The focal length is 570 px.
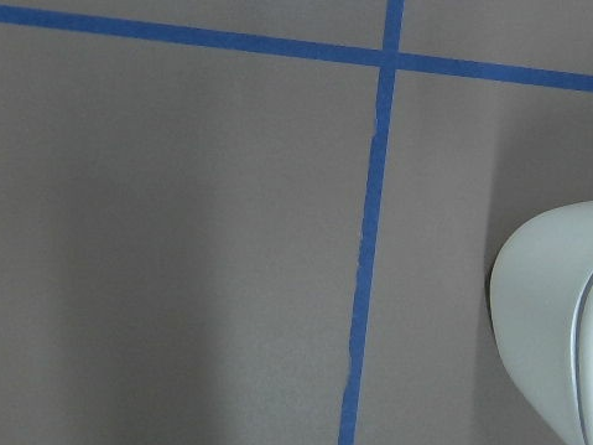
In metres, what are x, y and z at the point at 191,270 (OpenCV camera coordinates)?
(-0.064, 0.030, 0.356)

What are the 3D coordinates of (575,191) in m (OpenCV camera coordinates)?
(0.177, -0.020, 0.355)

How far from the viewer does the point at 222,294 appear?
35.8 cm

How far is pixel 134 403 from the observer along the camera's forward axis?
0.363 metres

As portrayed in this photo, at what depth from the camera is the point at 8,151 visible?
34.8 cm

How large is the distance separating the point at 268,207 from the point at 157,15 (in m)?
0.131

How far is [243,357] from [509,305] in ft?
0.535

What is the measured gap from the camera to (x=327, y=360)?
0.363m

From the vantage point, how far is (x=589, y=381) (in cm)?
22.9

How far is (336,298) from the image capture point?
0.359m

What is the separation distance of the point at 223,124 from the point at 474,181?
0.160 metres

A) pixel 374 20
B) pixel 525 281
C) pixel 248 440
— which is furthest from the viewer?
pixel 248 440

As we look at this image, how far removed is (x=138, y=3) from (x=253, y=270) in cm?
17.4

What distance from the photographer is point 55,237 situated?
35.3 cm

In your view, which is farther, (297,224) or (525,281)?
(297,224)

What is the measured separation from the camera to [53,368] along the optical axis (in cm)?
36.0

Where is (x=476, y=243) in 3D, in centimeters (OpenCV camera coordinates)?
(11.3, 1.3, 35.7)

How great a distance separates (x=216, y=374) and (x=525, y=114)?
0.828 feet

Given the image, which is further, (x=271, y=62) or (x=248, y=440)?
(x=248, y=440)

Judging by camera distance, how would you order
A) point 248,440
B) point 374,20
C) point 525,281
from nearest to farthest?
point 525,281 < point 374,20 < point 248,440

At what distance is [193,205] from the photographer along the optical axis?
0.352 m

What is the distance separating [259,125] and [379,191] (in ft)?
0.276

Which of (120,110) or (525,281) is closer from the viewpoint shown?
(525,281)
